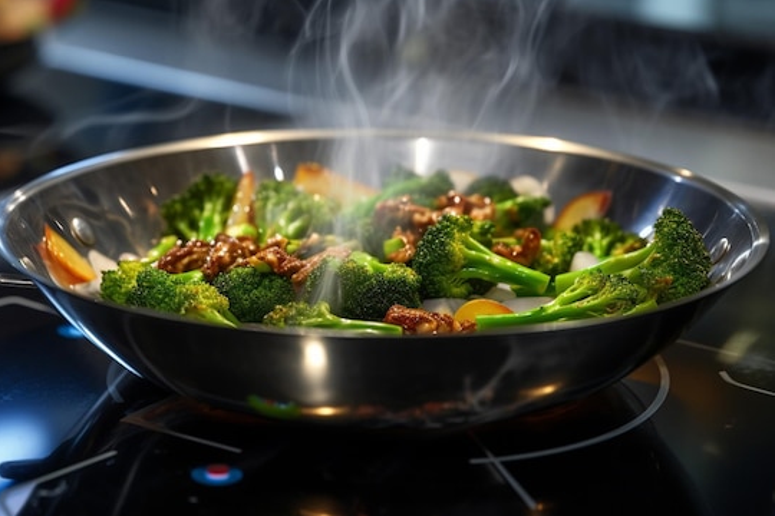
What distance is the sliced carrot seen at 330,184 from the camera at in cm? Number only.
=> 85.5
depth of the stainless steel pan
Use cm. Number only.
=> 63.0
